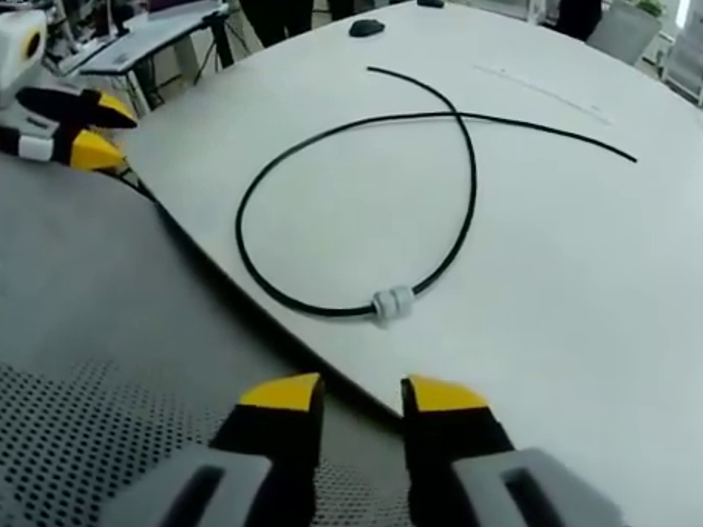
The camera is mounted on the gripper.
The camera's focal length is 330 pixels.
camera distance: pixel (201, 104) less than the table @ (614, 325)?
no
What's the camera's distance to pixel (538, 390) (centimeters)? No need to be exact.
21 centimeters
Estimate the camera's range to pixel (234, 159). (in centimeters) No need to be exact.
38 centimeters
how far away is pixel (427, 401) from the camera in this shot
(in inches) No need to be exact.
4 inches
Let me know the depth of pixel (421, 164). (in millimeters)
350 millimeters
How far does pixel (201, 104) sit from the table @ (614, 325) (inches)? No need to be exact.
26 inches
